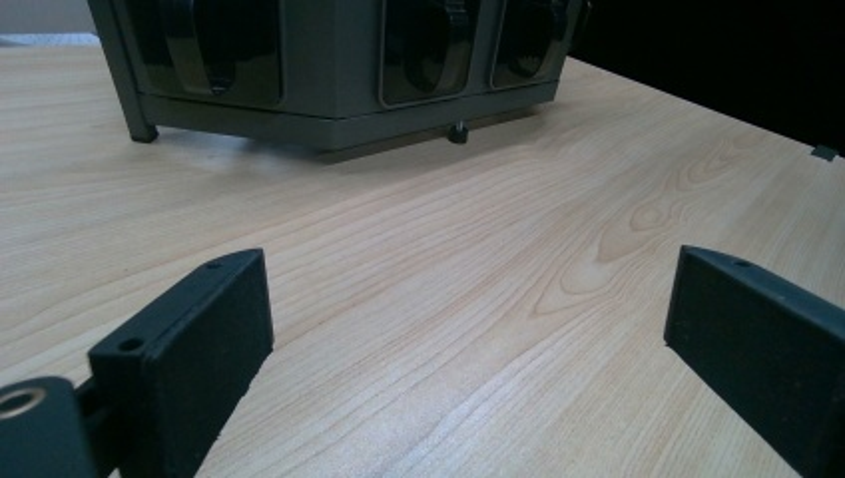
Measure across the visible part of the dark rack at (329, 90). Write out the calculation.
True size: about 36.0 cm
Edges: (112, 74), (559, 74)
Size in pixels = 559 - 112 = 447 px
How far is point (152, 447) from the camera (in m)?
0.061
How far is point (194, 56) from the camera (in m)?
0.233
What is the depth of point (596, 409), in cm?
18.4
